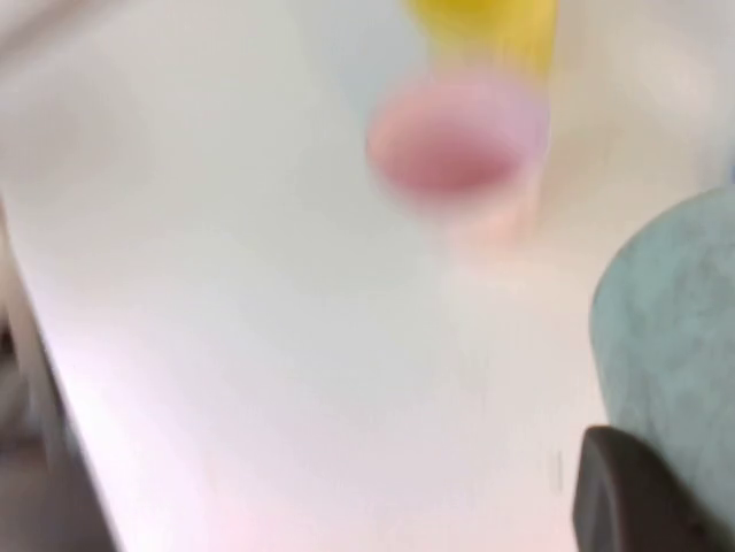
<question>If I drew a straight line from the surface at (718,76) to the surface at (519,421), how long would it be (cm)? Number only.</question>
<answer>21.3</answer>
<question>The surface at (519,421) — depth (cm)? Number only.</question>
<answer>32.5</answer>
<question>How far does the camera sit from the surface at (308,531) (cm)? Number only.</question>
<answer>33.5</answer>
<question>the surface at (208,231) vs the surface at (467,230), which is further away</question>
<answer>surface at (208,231)</answer>
